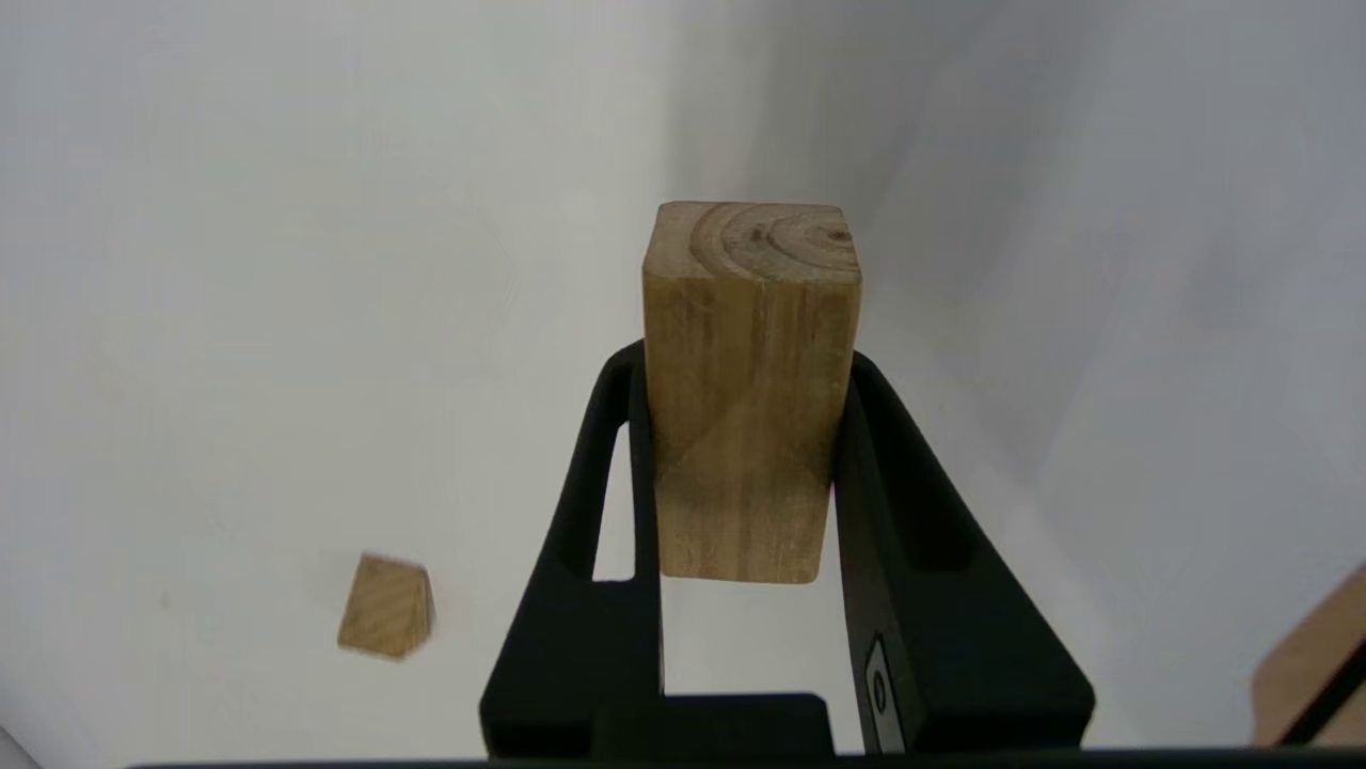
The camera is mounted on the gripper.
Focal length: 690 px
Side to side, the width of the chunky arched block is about 2.9 cm.
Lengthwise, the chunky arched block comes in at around 6.4 cm.
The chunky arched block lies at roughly 10.1 cm from the camera.
